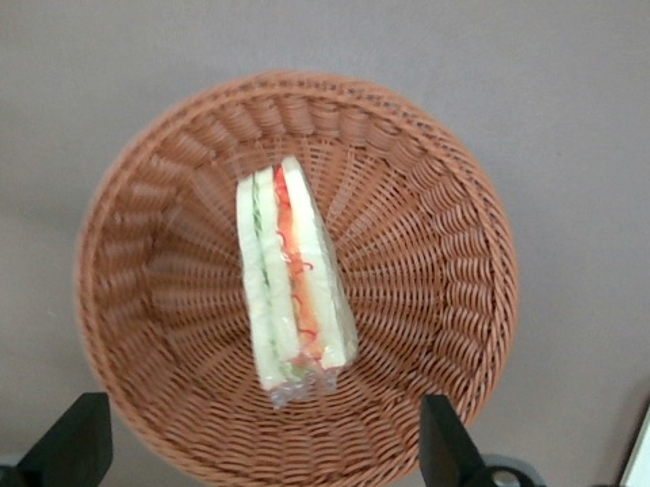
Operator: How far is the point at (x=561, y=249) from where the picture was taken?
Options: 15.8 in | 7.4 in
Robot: 15.8 in
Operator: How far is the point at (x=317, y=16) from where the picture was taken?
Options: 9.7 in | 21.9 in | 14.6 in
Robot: 14.6 in
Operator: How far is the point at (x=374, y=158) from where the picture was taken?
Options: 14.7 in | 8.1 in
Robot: 14.7 in
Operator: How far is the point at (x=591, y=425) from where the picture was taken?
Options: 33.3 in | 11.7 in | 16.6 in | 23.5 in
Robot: 16.6 in
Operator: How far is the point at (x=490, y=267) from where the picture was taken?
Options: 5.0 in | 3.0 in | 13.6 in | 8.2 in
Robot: 13.6 in
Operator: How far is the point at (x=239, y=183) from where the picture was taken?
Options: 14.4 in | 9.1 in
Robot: 14.4 in
